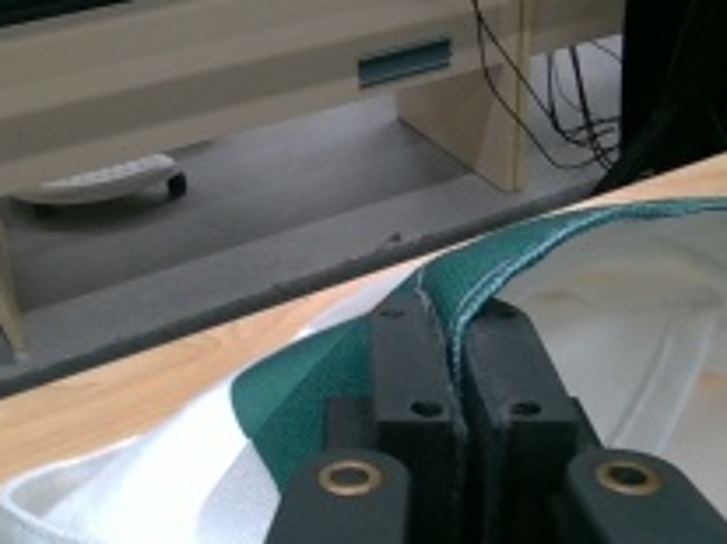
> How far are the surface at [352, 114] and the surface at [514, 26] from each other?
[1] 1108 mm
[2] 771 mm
[2] 771 mm
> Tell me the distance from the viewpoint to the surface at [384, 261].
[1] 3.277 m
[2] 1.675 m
[2] 1.675 m
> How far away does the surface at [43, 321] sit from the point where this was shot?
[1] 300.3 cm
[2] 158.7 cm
[2] 158.7 cm
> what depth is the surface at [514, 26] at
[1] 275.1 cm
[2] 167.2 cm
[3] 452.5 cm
[2] 167.2 cm
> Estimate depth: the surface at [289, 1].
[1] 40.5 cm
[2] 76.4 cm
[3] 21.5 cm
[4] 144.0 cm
[4] 144.0 cm
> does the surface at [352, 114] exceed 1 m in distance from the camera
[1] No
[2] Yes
[2] Yes
